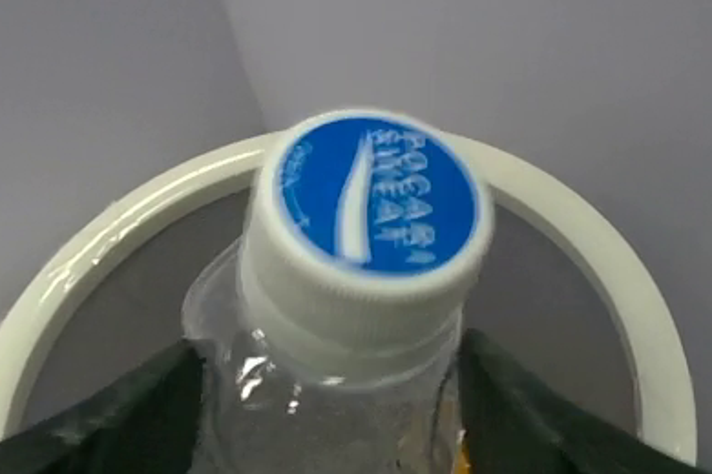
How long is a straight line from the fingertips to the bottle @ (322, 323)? About 4.7 centimeters
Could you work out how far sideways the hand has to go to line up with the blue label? 0.8 centimeters to the right
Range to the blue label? About 10.4 centimeters
